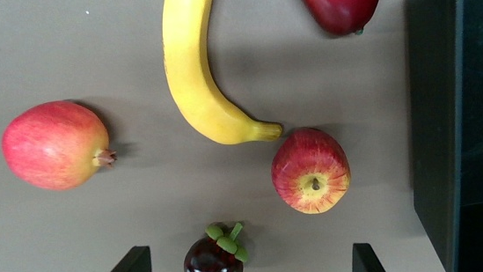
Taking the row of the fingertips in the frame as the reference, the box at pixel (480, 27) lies above it.
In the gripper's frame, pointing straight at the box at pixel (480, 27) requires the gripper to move up.
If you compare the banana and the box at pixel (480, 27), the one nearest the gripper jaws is the banana.
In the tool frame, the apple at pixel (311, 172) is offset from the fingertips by 0.040 meters to the right, 0.011 meters up and 0.120 meters forward.
